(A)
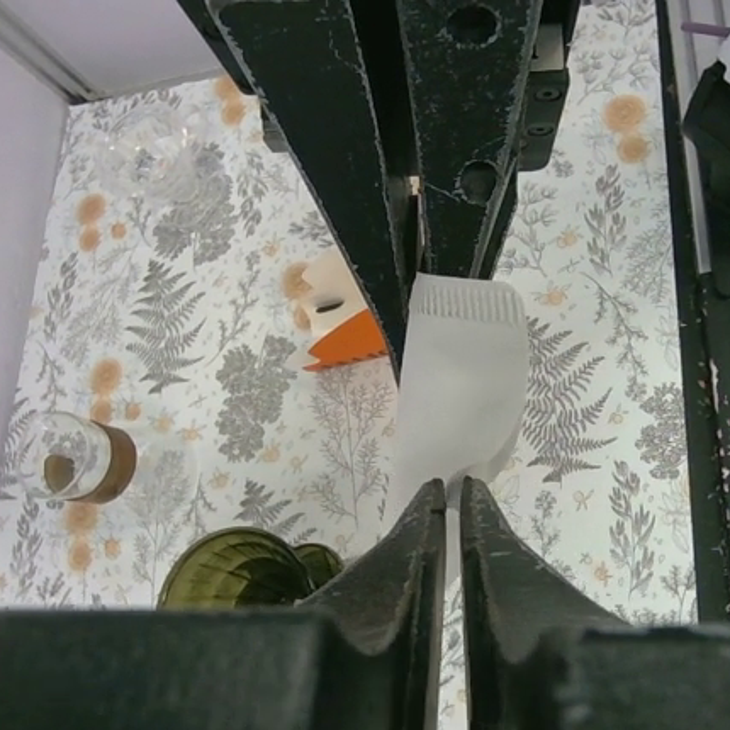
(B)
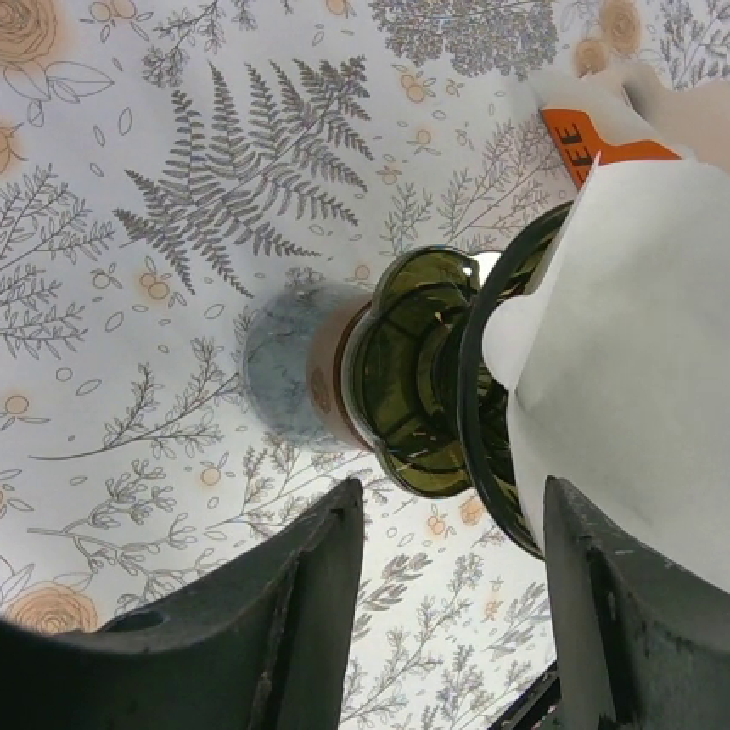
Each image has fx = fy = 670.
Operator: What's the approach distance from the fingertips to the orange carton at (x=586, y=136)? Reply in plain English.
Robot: 30 cm ahead.
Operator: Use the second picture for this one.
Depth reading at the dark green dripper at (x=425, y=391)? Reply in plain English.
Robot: It's 23 cm away.
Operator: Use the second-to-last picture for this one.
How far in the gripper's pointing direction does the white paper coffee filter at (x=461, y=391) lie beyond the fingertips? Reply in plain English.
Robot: It's 2 cm.
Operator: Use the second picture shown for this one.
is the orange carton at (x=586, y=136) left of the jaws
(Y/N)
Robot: N
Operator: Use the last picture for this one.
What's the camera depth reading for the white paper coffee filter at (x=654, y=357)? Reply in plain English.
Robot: 16 cm, roughly.
